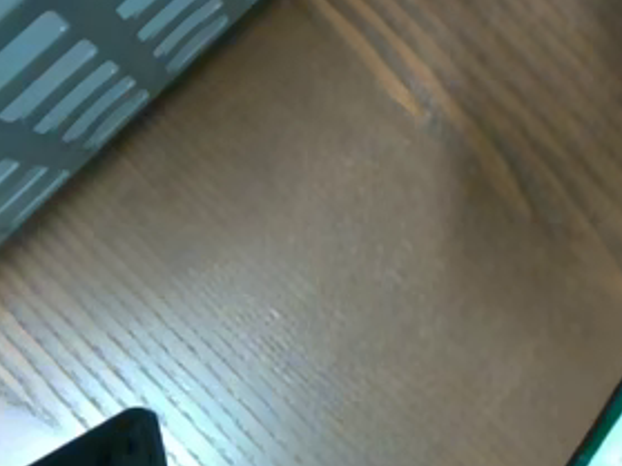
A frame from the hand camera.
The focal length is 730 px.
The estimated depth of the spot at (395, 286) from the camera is 29.4 cm.
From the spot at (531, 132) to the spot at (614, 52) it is 5.3 cm.
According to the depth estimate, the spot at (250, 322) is 29.6 cm from the camera.
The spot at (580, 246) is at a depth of 29.0 cm.
